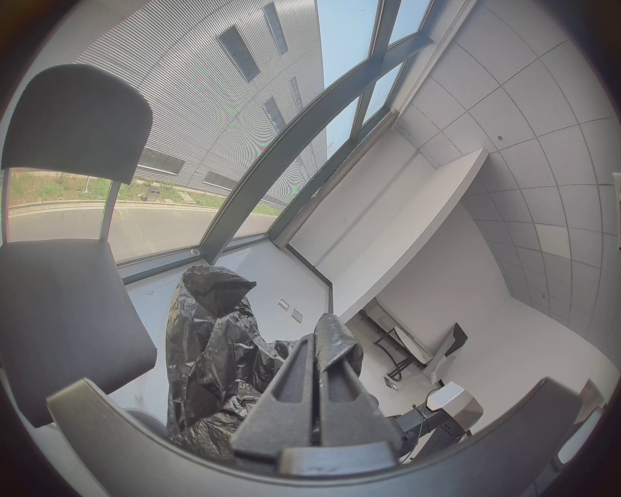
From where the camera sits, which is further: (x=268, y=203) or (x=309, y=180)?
(x=309, y=180)

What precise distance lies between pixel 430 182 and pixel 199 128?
10.053 ft

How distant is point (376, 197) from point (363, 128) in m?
1.146

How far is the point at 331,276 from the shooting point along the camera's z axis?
296.5 centimetres

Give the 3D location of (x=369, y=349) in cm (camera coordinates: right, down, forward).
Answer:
(81.9, 140.0, 203.2)

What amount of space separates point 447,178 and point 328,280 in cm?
249.6

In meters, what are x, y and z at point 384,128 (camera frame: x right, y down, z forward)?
(1.177, -1.892, 2.155)

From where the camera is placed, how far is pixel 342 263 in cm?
290.2

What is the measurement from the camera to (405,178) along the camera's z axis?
8.366ft

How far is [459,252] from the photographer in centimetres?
249.4

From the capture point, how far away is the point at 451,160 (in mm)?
1976

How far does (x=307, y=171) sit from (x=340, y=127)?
0.677 meters

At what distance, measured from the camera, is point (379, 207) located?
267.6 cm

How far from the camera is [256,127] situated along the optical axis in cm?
77.8

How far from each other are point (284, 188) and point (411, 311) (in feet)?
9.833

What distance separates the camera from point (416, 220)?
185.9 centimetres

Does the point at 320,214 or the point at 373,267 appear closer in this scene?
the point at 373,267

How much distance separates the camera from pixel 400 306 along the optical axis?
2.729 m

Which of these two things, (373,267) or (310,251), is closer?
(373,267)

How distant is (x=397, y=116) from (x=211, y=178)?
2983 mm

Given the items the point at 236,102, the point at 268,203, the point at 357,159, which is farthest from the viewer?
the point at 357,159

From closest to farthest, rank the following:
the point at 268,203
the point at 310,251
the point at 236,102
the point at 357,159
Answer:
the point at 236,102 → the point at 268,203 → the point at 357,159 → the point at 310,251

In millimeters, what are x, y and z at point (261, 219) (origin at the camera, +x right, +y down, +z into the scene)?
(-601, -370, 2027)
